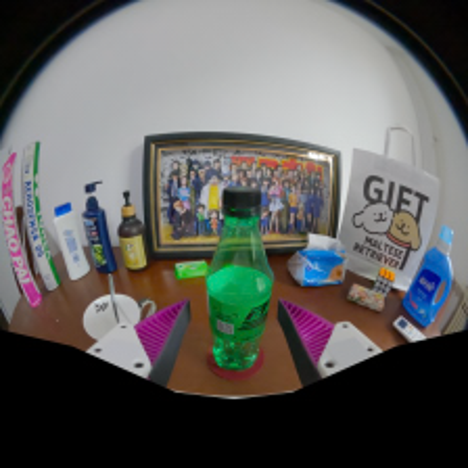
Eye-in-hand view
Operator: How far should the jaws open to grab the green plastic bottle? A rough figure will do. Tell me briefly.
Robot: Something like 6 cm.
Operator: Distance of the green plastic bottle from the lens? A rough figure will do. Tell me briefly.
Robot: About 14 cm from the camera.
